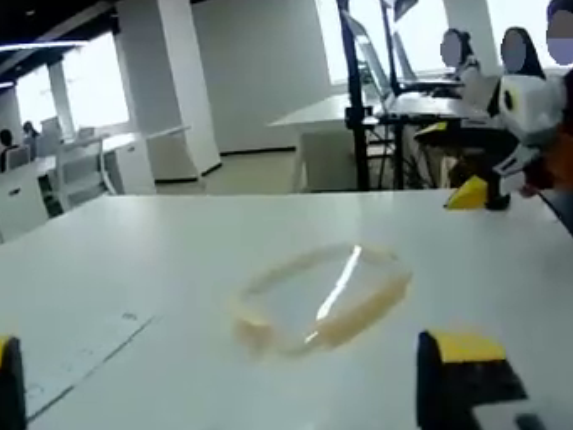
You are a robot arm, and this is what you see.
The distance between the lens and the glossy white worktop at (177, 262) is 55.3 cm.
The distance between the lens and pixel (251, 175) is 400.7 cm.
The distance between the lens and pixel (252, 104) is 487.3 cm.
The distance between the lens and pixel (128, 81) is 414.9 cm.
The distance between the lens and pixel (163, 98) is 405.4 cm.
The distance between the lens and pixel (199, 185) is 387.7 cm.
